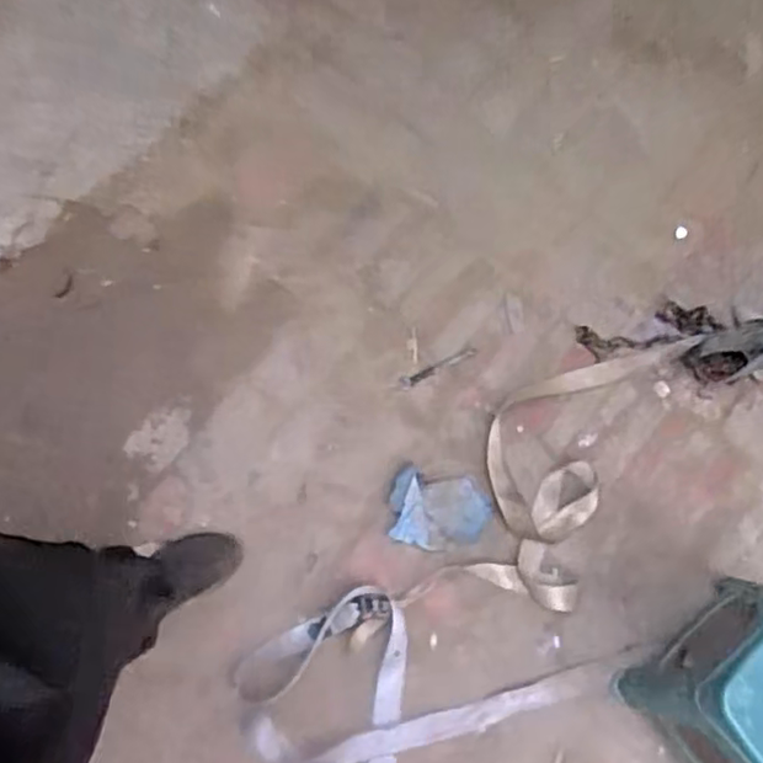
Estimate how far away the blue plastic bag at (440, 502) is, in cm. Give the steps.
Opposite edges: (389, 507), (492, 507)
Real size ~ 19.3 cm
Size in the image = 492 - 389 = 103 px
Focal length ~ 760 px
Depth = focal length * real size / size in the image = 760 * 19.3 / 103 = 142.4 cm
